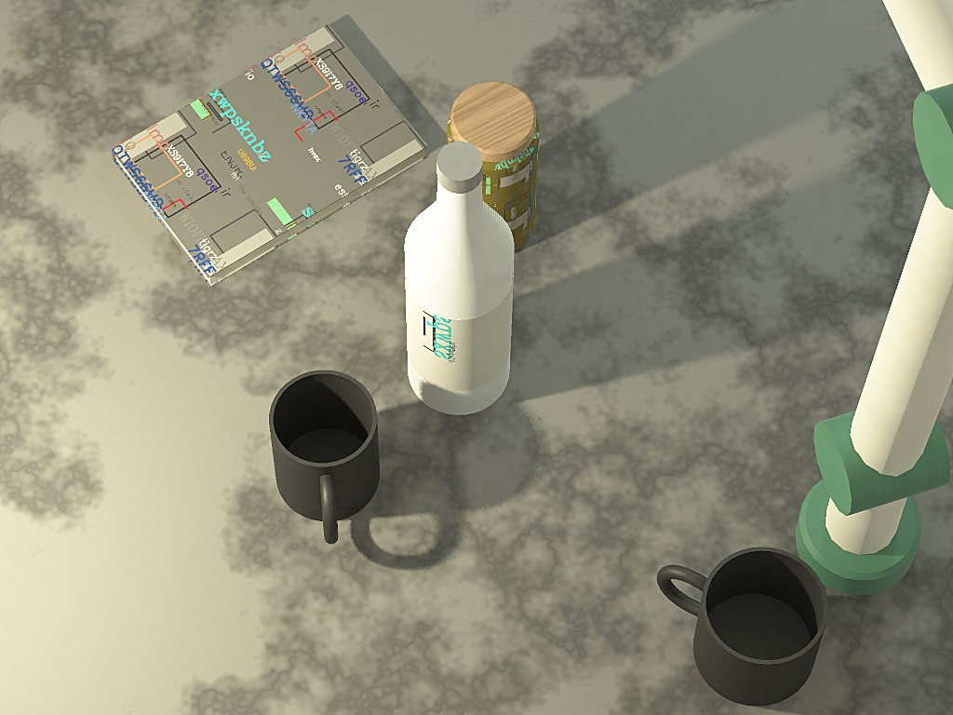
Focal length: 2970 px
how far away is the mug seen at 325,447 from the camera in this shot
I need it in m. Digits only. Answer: 2.18
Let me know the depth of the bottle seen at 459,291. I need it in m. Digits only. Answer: 2.03
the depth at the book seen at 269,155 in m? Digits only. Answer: 2.28
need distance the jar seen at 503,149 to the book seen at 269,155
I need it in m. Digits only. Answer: 0.24
